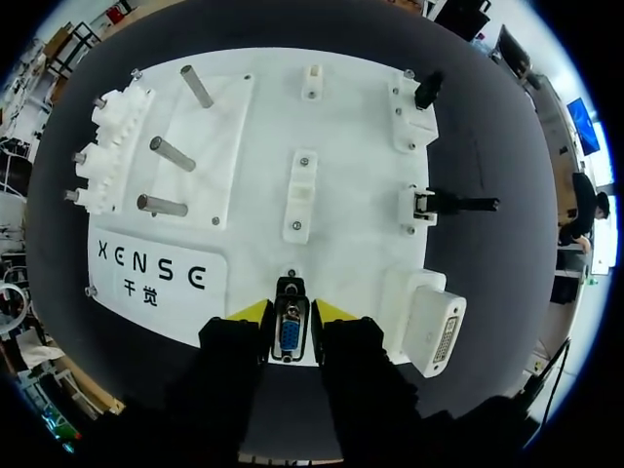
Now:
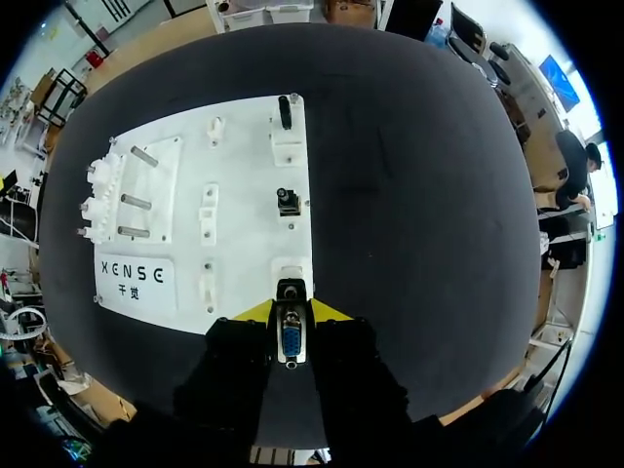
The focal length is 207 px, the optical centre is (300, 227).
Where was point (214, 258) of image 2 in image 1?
[302, 263]
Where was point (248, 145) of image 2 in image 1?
[359, 112]
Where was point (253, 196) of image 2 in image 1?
[368, 181]
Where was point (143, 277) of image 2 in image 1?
[168, 276]
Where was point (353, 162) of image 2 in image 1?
[460, 168]
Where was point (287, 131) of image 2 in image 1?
[420, 111]
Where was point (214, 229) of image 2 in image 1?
[308, 218]
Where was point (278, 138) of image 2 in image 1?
[411, 117]
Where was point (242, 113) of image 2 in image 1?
[346, 71]
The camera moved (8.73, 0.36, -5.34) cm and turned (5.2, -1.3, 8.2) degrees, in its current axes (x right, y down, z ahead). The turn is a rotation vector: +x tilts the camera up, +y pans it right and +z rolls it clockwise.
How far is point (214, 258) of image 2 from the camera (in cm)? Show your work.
Same point in image 1: (302, 263)
Lens distortion: too large to triangulate
Estimated depth: about 17.8 cm
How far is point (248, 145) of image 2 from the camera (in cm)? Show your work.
Same point in image 1: (359, 112)
Lens distortion: too large to triangulate
Estimated depth: about 19.1 cm
